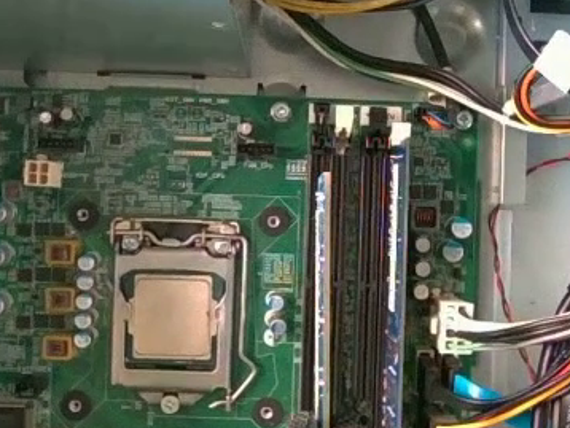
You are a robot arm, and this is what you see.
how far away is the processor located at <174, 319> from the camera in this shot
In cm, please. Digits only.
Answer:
24.4
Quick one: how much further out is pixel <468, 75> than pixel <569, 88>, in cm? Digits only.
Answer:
7.4
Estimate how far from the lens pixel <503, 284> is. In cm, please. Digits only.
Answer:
26.3
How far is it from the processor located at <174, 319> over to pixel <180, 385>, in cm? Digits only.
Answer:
2.6
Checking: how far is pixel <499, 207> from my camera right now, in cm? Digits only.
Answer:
26.0
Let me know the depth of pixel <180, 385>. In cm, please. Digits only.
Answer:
24.6
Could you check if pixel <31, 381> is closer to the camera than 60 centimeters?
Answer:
Yes
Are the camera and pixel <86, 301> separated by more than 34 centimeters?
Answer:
No
